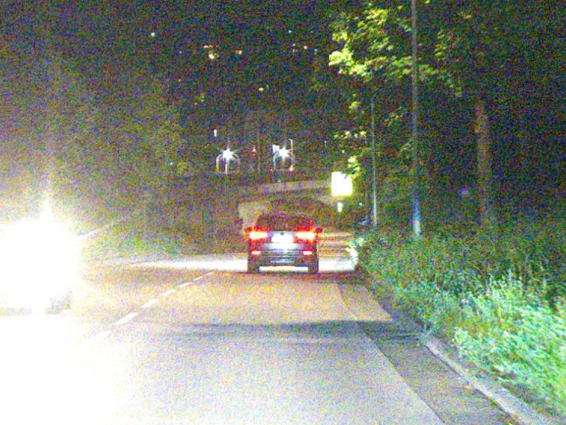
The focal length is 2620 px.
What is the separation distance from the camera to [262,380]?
23.7m

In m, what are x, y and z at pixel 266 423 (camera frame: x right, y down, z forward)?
(-0.12, 1.52, 18.98)

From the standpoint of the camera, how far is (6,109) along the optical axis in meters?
68.5

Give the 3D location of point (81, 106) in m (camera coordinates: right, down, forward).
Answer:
(-5.37, -2.79, 69.62)

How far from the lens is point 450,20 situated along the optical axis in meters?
51.4

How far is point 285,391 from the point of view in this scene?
22.0m

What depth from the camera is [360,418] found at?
1945cm

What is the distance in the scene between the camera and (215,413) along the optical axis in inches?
781

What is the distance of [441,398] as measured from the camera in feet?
69.6

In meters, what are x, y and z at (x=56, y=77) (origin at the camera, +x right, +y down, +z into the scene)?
(-6.00, -3.55, 69.30)

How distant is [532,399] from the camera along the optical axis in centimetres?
1872

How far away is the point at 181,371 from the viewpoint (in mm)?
24767
